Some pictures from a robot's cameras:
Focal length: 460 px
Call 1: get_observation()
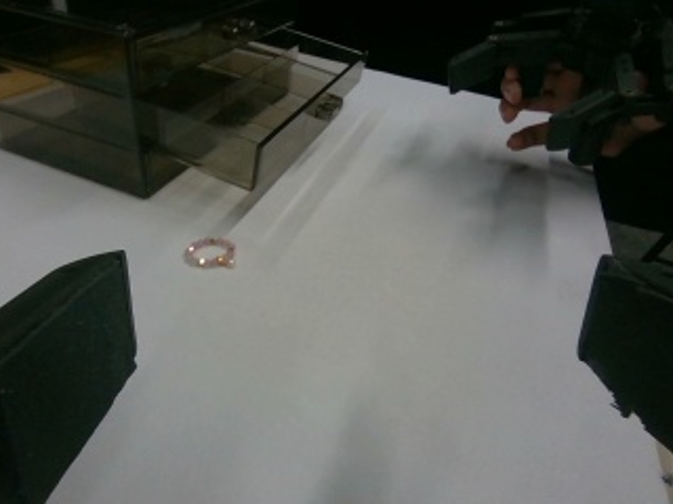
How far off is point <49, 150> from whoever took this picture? About 11.8 inches.
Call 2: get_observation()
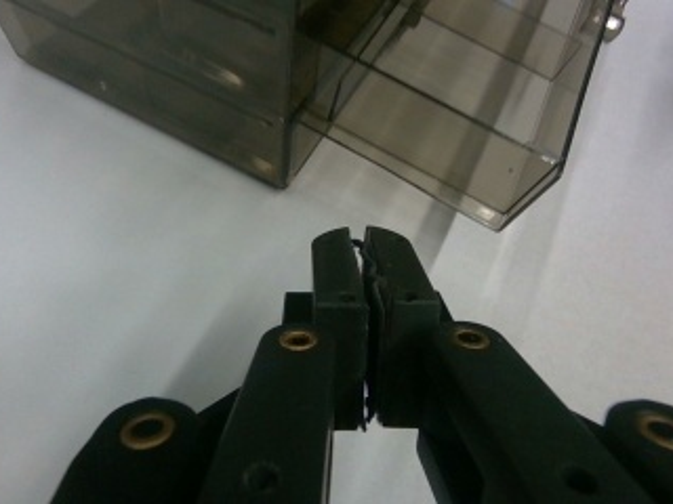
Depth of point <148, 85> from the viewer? Point <148, 85> sits about 6.3 inches away.
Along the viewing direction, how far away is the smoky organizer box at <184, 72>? About 5.8 inches.
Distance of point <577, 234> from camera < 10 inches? Yep
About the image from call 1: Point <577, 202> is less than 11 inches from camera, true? Nope
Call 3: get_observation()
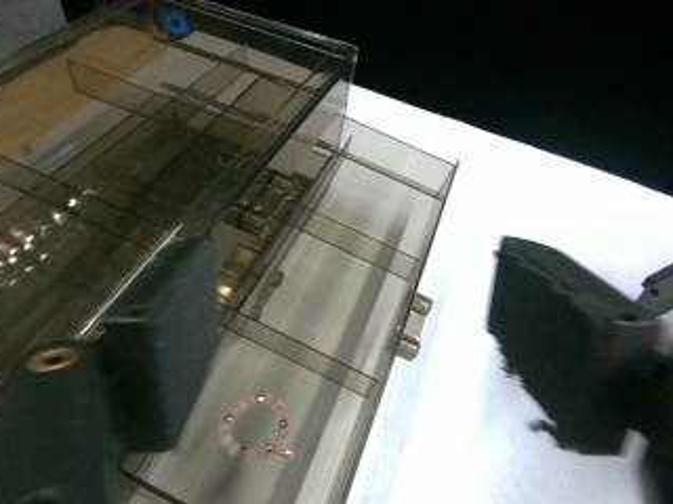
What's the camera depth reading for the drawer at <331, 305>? I'd estimate 10.3 inches.
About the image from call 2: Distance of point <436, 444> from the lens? Looks like 3.0 inches.
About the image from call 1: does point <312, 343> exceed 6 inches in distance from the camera Yep
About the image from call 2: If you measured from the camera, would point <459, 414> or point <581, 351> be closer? Point <459, 414> is closer to the camera.
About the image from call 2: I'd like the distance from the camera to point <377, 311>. It's about 3.2 inches away.
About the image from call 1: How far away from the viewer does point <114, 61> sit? Its depth is about 9.6 inches.
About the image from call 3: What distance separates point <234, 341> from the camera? Roughly 9.2 inches from the viewpoint.
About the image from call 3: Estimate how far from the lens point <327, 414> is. 8.8 inches from the camera.
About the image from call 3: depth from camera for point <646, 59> The depth is 27.0 inches.
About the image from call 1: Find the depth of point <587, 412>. Looks like 8.8 inches.
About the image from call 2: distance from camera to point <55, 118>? About 7.0 inches.
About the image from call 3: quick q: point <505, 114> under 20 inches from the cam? Nope
